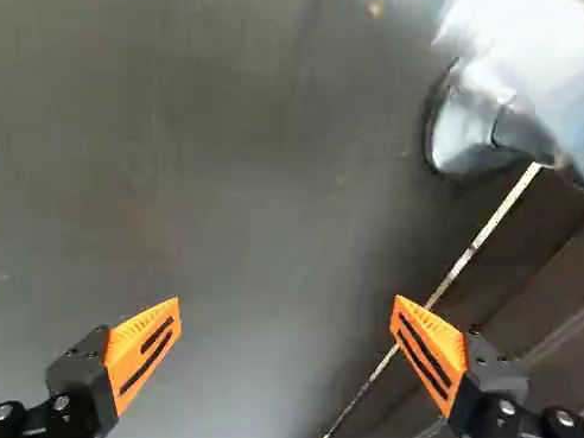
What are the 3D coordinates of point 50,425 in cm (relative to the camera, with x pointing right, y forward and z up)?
(-8.4, 8.8, -7.2)

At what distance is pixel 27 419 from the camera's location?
92mm

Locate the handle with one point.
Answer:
[554,73]

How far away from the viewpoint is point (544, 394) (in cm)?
19.9

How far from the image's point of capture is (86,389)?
99 mm

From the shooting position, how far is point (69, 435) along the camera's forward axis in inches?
3.33

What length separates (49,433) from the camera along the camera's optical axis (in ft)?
0.280

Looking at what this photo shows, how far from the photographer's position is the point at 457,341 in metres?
0.135

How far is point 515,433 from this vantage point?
92 mm

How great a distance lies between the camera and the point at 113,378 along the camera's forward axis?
0.367 feet

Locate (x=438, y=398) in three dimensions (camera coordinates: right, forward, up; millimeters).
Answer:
(69, 128, -84)
